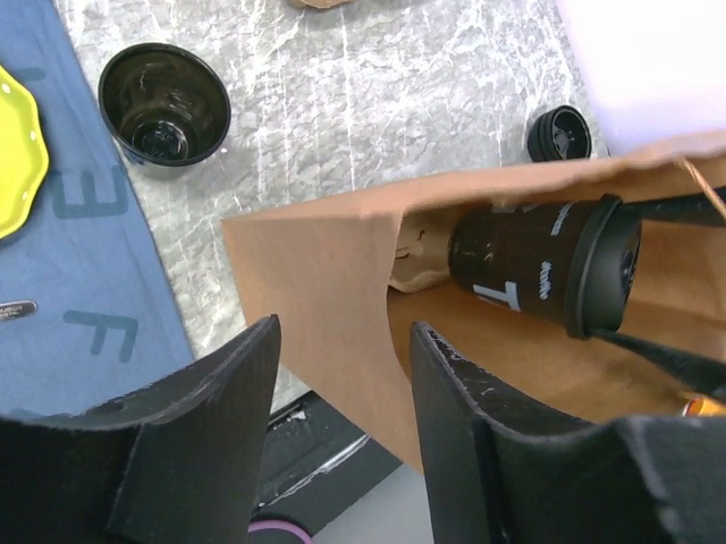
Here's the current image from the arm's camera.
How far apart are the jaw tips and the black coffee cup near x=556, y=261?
The black coffee cup near x=556, y=261 is 152 millimeters away.
